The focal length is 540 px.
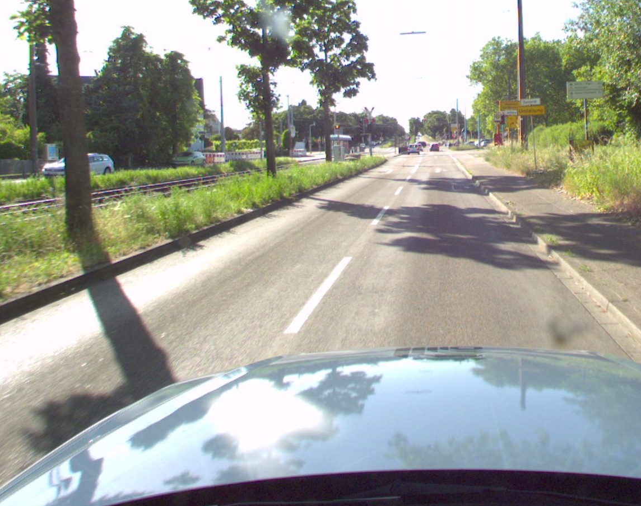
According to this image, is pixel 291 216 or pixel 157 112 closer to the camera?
pixel 291 216

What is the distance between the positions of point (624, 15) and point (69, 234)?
68.5ft

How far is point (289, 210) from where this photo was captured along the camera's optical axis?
13590 millimetres

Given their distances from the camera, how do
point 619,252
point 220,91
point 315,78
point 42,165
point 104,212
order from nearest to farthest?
point 619,252
point 104,212
point 315,78
point 42,165
point 220,91

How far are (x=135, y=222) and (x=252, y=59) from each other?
33.9 ft

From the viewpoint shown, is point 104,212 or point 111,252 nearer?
point 111,252

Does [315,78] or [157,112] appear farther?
[157,112]

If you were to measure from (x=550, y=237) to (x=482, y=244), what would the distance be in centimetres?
101

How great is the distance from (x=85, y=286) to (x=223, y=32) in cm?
1241

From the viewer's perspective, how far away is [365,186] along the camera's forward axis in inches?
779

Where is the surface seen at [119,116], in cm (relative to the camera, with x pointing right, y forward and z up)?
(-1573, 4651, 1100)

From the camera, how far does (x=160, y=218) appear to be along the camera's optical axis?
9.91 metres

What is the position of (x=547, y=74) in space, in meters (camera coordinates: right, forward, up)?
(32.17, 70.27, 24.53)

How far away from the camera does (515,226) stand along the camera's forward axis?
380 inches

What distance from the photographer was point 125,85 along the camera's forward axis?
5128cm

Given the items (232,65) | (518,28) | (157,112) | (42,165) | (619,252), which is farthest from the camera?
(157,112)

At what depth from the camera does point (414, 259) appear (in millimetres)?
7260

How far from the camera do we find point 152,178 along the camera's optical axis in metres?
27.3

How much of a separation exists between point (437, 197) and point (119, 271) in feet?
31.7

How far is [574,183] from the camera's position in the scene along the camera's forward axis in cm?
1260

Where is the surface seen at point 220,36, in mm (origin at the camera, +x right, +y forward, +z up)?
(-3087, 16935, 6637)

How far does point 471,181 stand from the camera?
2065 centimetres

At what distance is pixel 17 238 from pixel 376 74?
2207 cm
